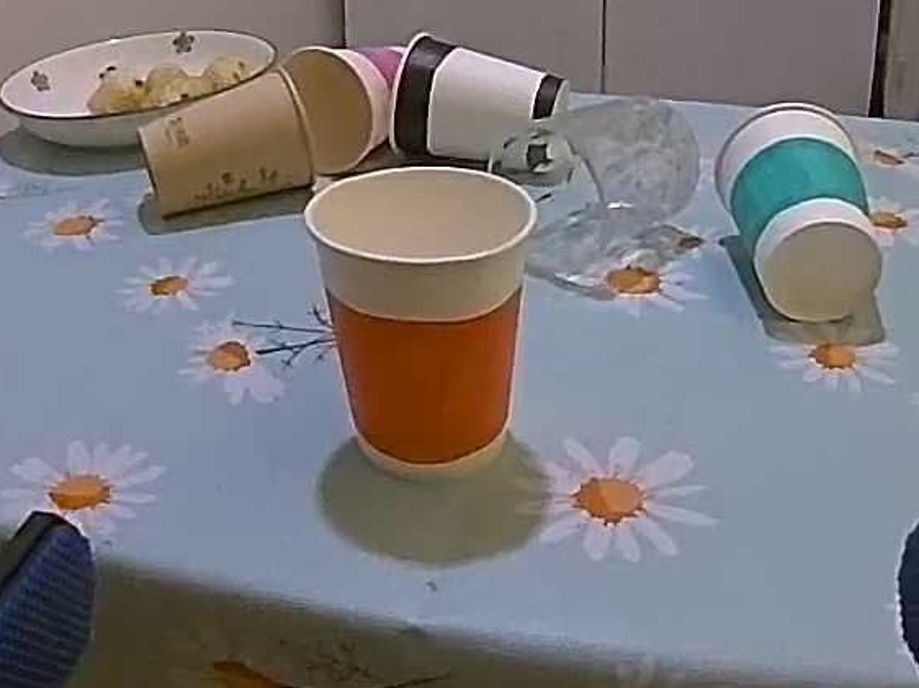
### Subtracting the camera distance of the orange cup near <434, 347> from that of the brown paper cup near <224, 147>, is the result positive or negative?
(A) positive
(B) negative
A

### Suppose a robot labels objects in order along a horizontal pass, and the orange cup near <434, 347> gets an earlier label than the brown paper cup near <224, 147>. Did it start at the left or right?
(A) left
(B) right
B

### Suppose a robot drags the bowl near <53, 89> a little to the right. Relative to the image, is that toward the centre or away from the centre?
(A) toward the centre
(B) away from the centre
A

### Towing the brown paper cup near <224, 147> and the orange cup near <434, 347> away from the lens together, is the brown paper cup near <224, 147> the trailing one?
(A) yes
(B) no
B

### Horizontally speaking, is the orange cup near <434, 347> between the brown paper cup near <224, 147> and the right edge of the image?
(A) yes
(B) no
A

